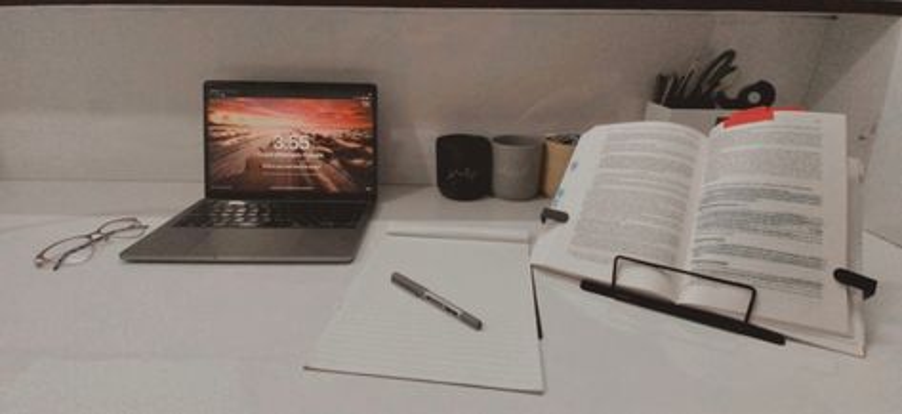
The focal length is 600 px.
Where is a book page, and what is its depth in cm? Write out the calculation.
Location: (775, 220)
Edge pixels: (771, 323), (779, 113)
Size in the image = √((779 − 771)² + (323 − 113)²) = 210 px
True size ≈ 21.5 cm
Distance from the camera = focal length × true size ÷ size in the image = 600 × 21.5 ÷ 210 = 61.4 cm
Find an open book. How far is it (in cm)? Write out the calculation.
Location: (716, 216)
Edge pixels: (559, 193), (845, 239)
Size in the image = √((845 − 559)² + (239 − 193)²) = 290 px
True size ≈ 30.7 cm
Distance from the camera = focal length × true size ÷ size in the image = 600 × 30.7 ÷ 290 = 63.5 cm
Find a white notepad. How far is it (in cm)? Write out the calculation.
Location: (430, 331)
Edge pixels: (327, 327), (533, 308)
Size in the image = √((533 − 327)² + (327 − 308)²) = 207 px
True size ≈ 20.1 cm
Distance from the camera = focal length × true size ÷ size in the image = 600 × 20.1 ÷ 207 = 58.3 cm
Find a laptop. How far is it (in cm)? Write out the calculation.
Location: (277, 176)
Edge pixels: (126, 260), (374, 105)
Size in the image = √((374 − 126)² + (260 − 105)²) = 292 px
True size ≈ 43.1 cm
Distance from the camera = focal length × true size ÷ size in the image = 600 × 43.1 ÷ 292 = 88.6 cm
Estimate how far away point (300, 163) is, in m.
0.886
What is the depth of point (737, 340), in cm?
57.2
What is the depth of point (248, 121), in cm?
87.8
